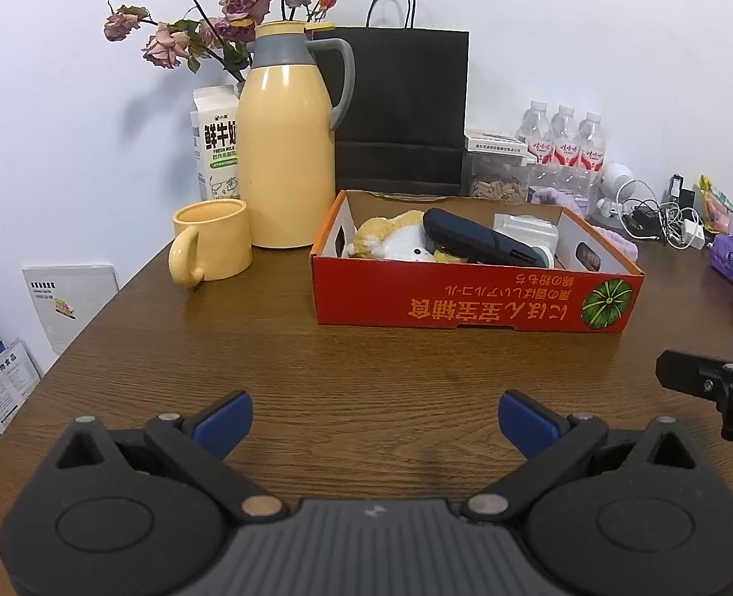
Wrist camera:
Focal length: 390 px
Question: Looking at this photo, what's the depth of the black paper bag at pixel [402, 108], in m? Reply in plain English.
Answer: In camera coordinates, the black paper bag at pixel [402, 108] has a depth of 0.569 m.

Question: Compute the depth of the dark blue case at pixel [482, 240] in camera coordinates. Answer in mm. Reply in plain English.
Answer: In this image, the depth of the dark blue case at pixel [482, 240] is roughly 369 mm.

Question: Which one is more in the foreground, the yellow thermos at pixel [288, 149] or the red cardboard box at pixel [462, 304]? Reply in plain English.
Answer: Of the yellow thermos at pixel [288, 149] and the red cardboard box at pixel [462, 304], the one in front from the camera's view is the red cardboard box.

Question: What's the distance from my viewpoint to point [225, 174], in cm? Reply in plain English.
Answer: Seen from the camera, point [225, 174] lies at a depth of 56.5 cm.

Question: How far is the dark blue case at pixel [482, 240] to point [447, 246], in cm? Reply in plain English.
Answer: The straight-line distance between the dark blue case at pixel [482, 240] and point [447, 246] is 3.6 cm.

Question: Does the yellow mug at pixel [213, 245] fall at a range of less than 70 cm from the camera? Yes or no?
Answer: yes

